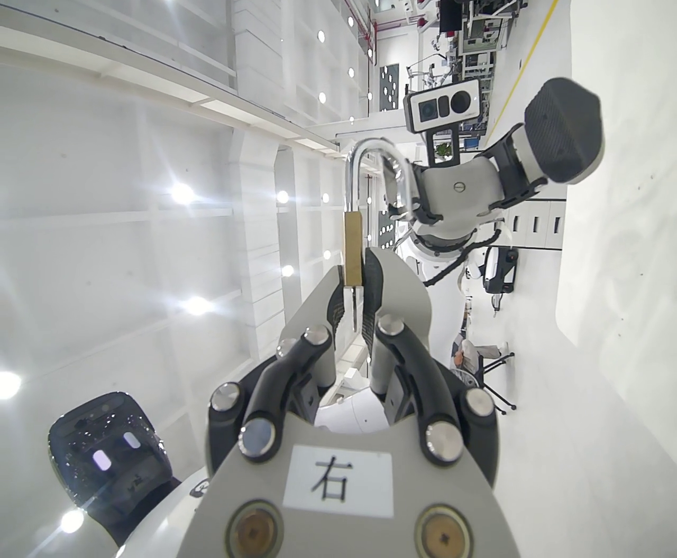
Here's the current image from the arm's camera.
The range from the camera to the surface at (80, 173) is 2217mm.
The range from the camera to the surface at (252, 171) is 3723mm.
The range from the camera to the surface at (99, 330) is 2428mm.
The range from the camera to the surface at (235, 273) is 3811mm.
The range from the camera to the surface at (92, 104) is 2217mm.
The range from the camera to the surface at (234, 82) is 3377mm.
